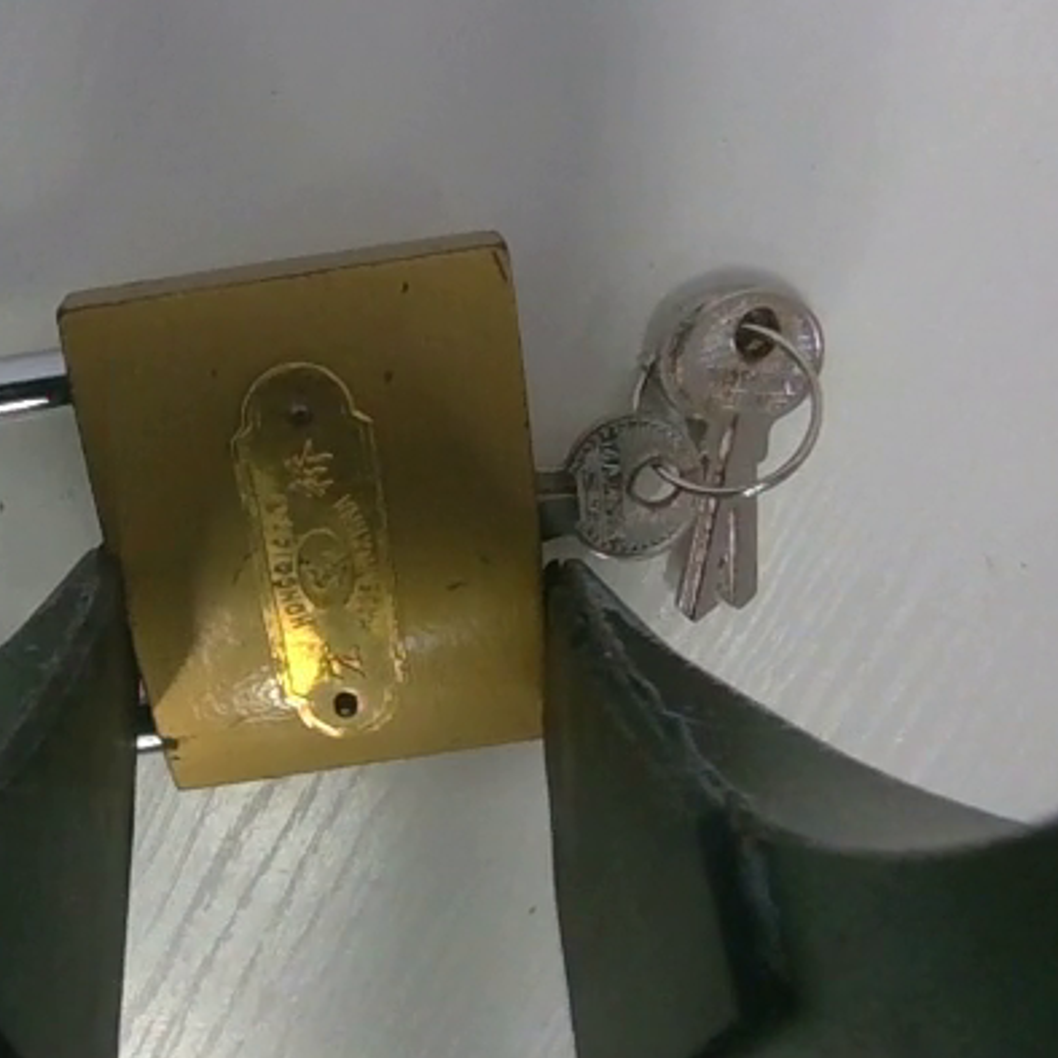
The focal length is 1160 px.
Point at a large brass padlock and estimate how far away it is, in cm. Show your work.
Pixel: (299, 390)
Edge pixels: (280, 265), (354, 765)
Size in the image = sqrt((354 - 280)^2 + (765 - 265)^2) = 505 px
Real size: about 6.0 cm
Depth = focal length * real size / size in the image = 1160 * 6.0 / 505 = 13.8 cm
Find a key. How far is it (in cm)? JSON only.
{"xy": [734, 382], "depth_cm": 15.0}
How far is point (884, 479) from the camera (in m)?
0.155
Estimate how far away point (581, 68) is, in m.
0.139
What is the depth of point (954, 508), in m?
0.157
